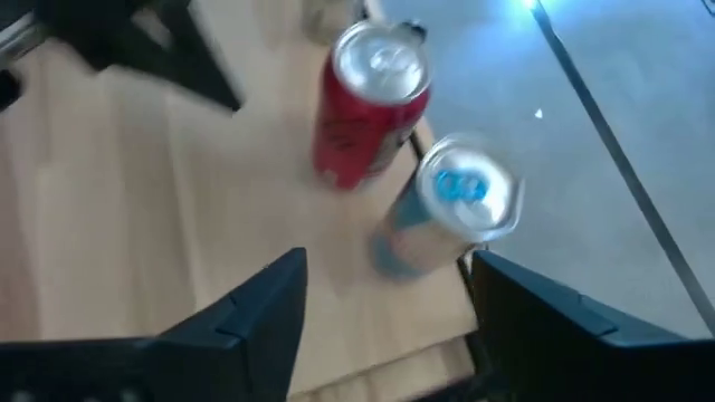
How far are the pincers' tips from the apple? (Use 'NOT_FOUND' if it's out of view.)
NOT_FOUND
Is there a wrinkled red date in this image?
No
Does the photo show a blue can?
Yes
